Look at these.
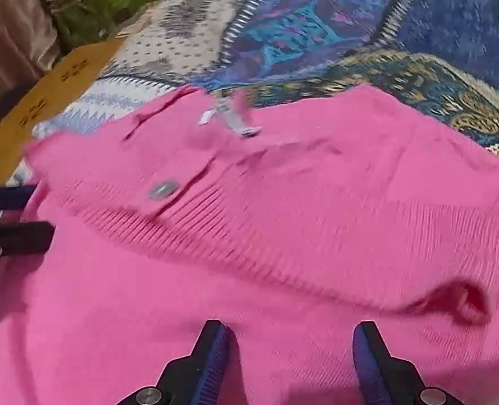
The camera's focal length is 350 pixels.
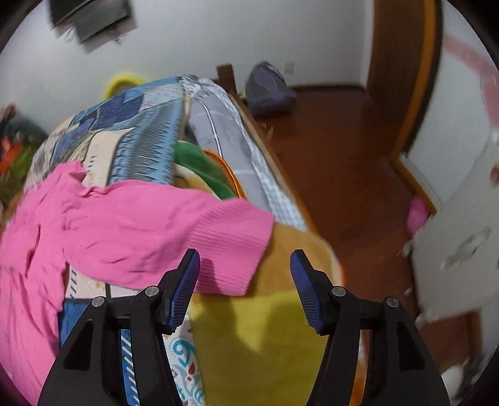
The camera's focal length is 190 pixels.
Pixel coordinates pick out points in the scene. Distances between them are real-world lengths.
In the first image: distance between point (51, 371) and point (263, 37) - 15.1 in
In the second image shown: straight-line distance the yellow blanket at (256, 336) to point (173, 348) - 2.7 in
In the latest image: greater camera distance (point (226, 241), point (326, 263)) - point (326, 263)
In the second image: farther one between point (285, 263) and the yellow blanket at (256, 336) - point (285, 263)
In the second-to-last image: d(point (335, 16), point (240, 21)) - 5.0 in
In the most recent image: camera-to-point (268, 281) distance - 5.8 in
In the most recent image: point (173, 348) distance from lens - 4.6 in
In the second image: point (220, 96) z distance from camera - 20.1 in
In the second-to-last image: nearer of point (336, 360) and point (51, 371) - point (336, 360)
